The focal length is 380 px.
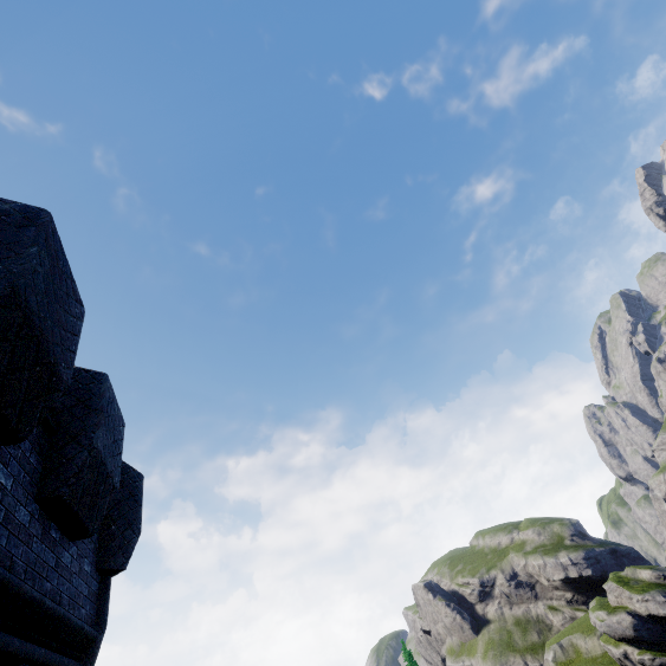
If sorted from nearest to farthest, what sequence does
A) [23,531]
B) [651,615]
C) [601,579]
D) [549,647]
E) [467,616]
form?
[23,531], [651,615], [549,647], [601,579], [467,616]

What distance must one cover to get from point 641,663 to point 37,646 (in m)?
58.4

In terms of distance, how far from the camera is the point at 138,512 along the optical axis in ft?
23.4

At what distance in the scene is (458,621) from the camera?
6697 cm

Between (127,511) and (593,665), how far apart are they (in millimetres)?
64679

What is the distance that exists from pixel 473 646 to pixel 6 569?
84.8 metres

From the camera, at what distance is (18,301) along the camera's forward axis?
3.10 meters

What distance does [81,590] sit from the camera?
532 centimetres

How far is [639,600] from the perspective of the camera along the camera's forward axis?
128ft

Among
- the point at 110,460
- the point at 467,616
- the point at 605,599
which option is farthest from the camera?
the point at 467,616

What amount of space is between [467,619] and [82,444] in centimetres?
8465

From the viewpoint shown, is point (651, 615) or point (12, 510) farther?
point (651, 615)

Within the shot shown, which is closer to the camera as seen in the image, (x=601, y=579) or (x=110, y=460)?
(x=110, y=460)

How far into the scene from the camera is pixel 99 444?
4.86 meters

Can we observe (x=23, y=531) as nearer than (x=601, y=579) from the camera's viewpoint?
Yes

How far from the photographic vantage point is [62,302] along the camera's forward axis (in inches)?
156

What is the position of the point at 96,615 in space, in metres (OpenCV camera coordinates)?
(-3.67, 4.43, 5.84)

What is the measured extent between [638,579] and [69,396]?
198ft

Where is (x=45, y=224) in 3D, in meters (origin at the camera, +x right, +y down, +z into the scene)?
(-2.70, -1.01, 3.70)

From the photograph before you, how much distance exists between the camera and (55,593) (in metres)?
4.49

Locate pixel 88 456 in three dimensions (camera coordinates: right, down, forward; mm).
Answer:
(-2964, 1514, 4633)

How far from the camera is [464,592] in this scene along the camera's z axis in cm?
7010

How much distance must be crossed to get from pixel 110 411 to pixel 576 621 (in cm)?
7448
